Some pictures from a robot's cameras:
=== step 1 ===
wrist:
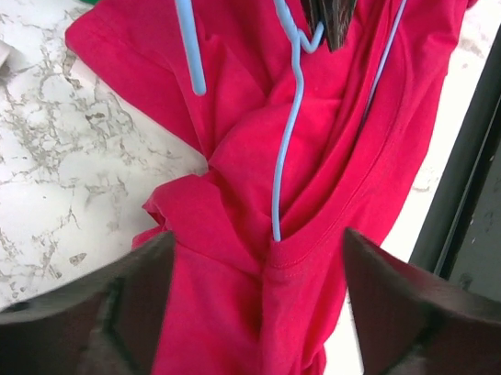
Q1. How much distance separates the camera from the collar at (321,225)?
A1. 0.226 meters

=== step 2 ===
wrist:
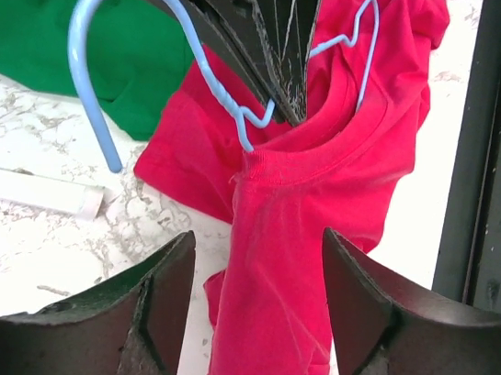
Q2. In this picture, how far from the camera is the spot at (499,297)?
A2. 0.300 meters

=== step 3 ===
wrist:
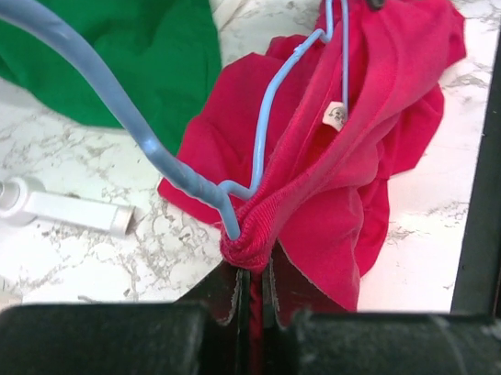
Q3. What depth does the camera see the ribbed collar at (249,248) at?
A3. 0.106 meters

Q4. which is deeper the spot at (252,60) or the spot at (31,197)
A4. the spot at (31,197)

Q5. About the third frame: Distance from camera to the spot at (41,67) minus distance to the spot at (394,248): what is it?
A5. 0.160 meters

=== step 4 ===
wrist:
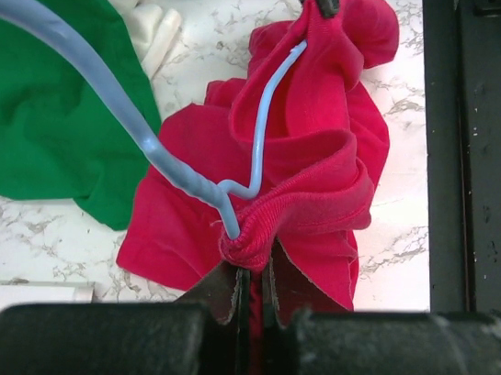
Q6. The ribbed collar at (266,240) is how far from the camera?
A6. 0.108 meters

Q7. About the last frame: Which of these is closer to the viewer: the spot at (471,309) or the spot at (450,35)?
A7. the spot at (471,309)

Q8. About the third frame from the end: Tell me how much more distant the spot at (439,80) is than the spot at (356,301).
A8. 0.267 meters

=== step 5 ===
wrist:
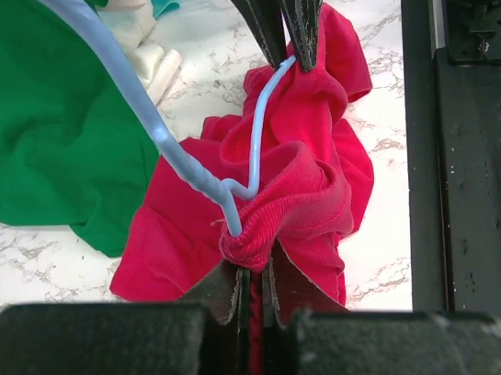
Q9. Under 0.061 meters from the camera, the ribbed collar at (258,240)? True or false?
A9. false

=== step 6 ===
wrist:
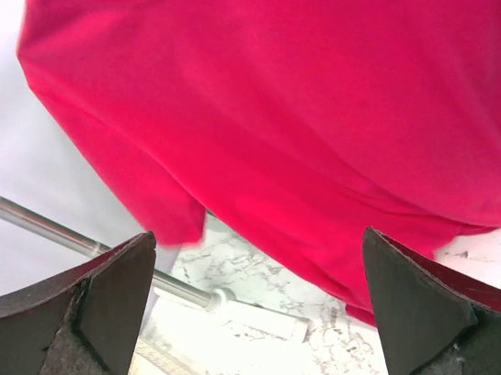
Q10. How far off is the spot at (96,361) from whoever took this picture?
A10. 0.095 meters

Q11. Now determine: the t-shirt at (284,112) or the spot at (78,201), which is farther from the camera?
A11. the spot at (78,201)

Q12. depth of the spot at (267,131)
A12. 0.316 meters

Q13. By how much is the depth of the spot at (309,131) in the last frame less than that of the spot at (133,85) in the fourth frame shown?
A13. 0.126 meters

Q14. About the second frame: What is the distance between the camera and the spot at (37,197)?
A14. 0.370 meters

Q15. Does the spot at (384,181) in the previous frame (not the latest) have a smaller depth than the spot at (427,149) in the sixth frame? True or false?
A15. false

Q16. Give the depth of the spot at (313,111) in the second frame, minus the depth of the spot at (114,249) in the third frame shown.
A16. -0.091 meters

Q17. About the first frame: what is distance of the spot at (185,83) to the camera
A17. 0.249 meters

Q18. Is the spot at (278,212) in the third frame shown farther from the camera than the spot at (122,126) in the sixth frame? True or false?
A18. false

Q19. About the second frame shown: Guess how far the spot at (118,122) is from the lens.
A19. 0.388 meters

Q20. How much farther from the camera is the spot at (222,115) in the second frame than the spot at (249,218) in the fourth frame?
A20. 0.265 meters

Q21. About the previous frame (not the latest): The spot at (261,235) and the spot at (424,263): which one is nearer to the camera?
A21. the spot at (261,235)

